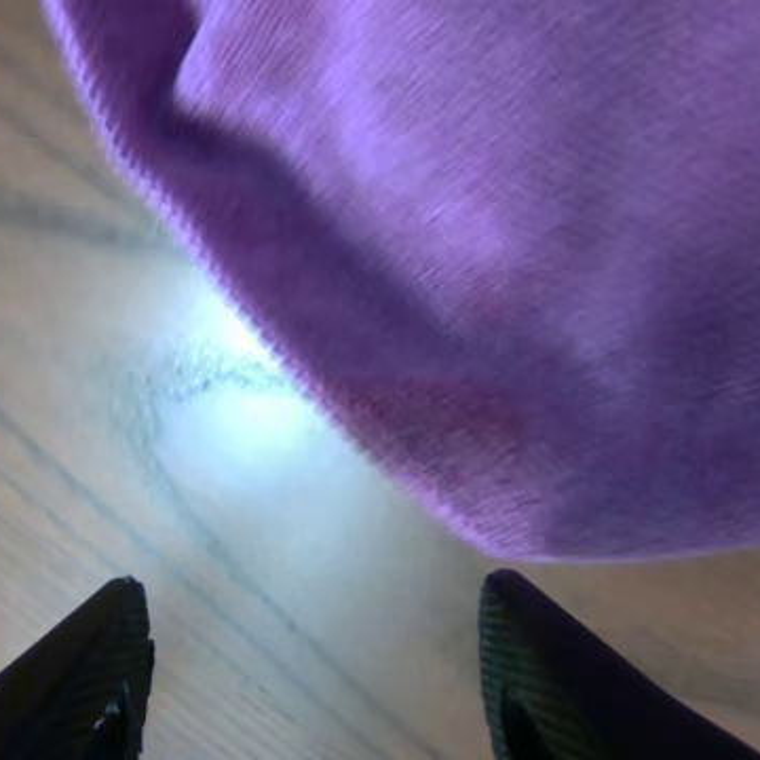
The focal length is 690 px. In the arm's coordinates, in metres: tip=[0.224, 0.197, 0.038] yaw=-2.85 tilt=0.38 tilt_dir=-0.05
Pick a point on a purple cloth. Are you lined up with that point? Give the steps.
Purple cloth: at (583, 224)
Going straight down, the gripper lands at: (394, 474)
Offset right in the image ≈ 0.030 m
Offset up in the image ≈ 0.052 m
Image right, in the arm's axes = (cos(yaw), sin(yaw)) = (cos(-2.85), sin(-2.85)) = (-0.958, -0.287)
Image up, in the arm's axes = (-sin(yaw), cos(yaw)) = (0.287, -0.958)
Move = offset right × image right + offset up × image up = 0.030 × (-0.958, -0.287) + 0.052 × (0.287, -0.958) = (-0.014, -0.058) m
Goal = tip + move = (0.224, 0.197) + (-0.014, -0.058) = (0.210, 0.139) m
Length of the move = √((-0.014)² + (-0.058)²) = 0.060 m
Lined up (within 0.02 m)? 0.060 ≥ 0.02, so no
